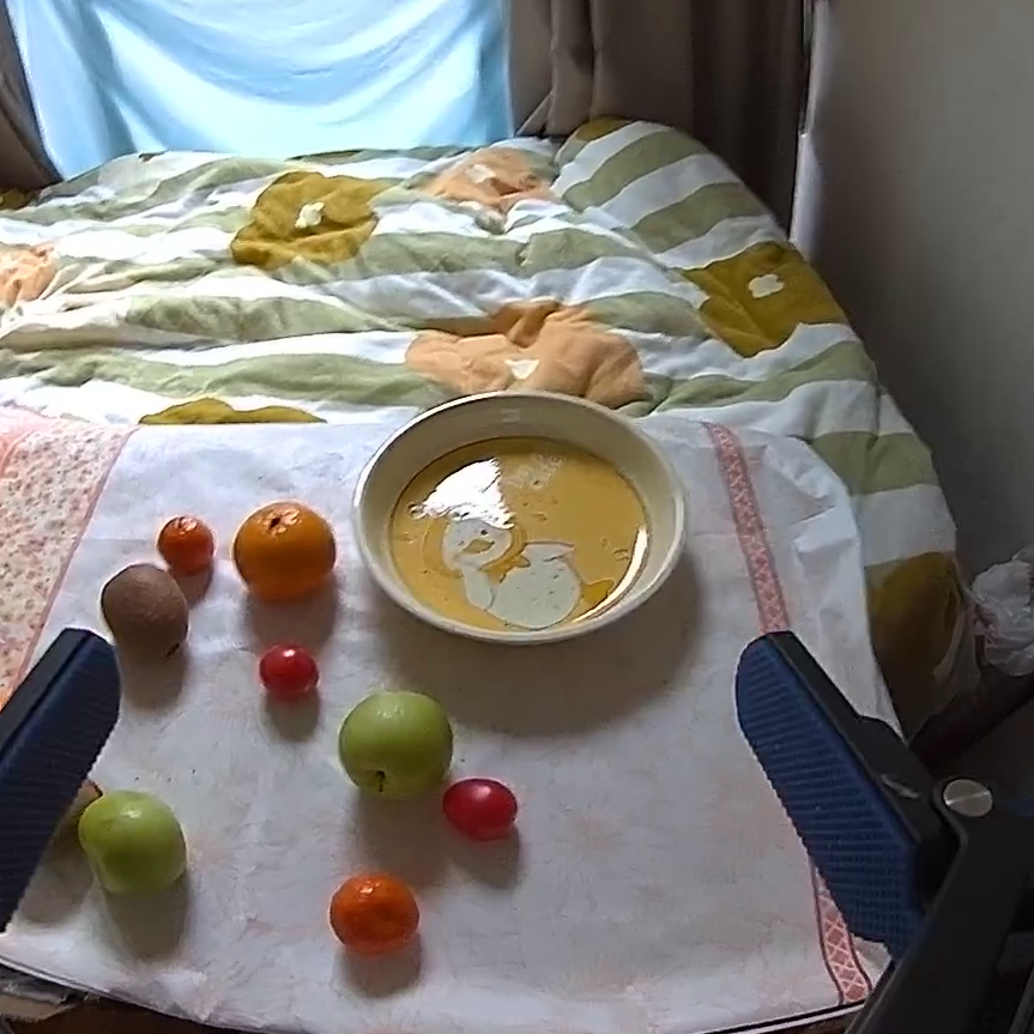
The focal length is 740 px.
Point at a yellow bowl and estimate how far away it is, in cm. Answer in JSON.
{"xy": [513, 413], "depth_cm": 50.5}
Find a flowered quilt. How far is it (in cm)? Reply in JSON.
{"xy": [612, 267], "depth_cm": 94.1}
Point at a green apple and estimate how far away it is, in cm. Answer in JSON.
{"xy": [393, 743], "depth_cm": 31.1}
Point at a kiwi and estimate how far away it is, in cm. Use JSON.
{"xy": [146, 614], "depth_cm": 38.6}
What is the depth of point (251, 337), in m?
0.970
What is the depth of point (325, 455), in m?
0.523
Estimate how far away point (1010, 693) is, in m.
0.586
